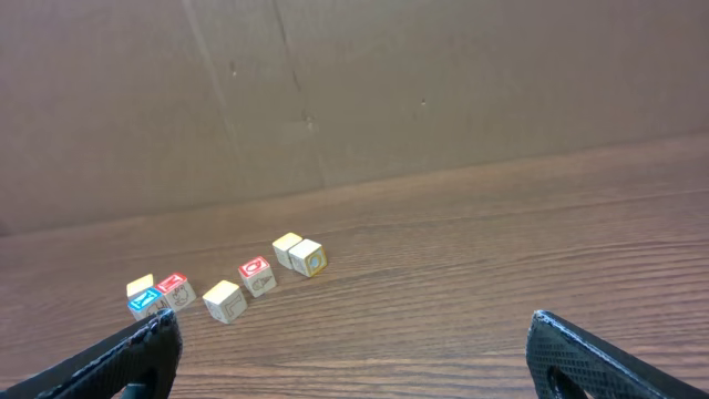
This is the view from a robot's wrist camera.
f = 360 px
**Question:** To fix the centring error on the pale block near (225, 300), should the camera be rotated right or left?
**Answer:** left

**Question:** If you covered the right half of this photo with your hand, would most of the pale block near (225, 300) still be visible?
**Answer:** yes

